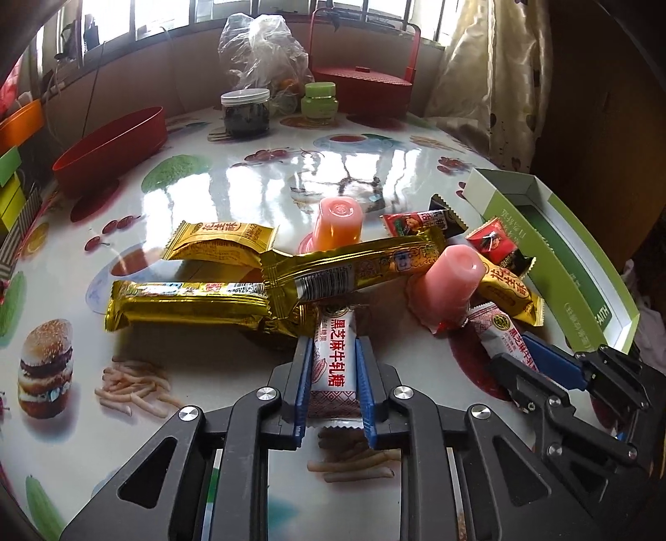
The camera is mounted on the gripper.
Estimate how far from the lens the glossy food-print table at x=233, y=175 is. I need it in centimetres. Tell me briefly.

22.8 cm or so.

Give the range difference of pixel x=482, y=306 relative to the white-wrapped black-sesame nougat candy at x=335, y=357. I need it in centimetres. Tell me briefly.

Roughly 3.2 cm farther from the camera.

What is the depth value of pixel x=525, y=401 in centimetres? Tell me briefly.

Maybe 9.0 cm.

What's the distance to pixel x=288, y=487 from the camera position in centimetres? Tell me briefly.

Around 8.7 cm.

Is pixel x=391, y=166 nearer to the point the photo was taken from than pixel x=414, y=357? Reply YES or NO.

NO

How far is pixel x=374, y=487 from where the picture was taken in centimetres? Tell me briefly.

Estimated at 8.9 cm.

